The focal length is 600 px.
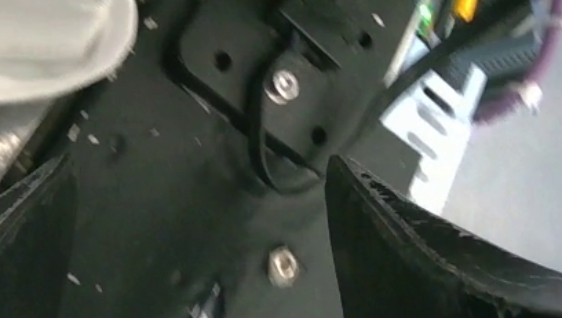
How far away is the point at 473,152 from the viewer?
0.244 m

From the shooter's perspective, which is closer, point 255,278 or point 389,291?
point 389,291

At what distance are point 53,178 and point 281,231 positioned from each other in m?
0.085

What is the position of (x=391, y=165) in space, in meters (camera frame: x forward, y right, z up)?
(0.216, 0.038, -0.002)

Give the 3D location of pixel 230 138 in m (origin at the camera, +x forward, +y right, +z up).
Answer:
(0.185, -0.016, 0.007)

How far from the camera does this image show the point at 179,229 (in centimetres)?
17.3

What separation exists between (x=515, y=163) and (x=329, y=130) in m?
0.101

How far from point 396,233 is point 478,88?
6.63 inches

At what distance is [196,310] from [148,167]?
43mm

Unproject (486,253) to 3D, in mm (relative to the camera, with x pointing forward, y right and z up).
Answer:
(94, 30, -14)

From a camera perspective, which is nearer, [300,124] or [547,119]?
[300,124]

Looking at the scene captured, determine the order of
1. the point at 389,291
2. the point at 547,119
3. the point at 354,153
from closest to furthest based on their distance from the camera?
the point at 389,291
the point at 354,153
the point at 547,119

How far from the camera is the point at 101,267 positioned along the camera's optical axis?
16.1cm

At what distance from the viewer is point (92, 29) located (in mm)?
131

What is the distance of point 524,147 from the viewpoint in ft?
0.857

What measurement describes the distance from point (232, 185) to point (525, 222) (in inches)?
5.33

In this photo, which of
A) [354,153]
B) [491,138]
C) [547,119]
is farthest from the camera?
[547,119]

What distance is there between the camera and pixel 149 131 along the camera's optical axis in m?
0.171

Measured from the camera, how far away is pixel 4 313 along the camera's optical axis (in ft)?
0.302

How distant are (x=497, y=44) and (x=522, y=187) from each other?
0.060m

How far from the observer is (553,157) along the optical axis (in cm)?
27.0

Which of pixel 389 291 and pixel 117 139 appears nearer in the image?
pixel 389 291

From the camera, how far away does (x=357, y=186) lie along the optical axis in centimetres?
12.5
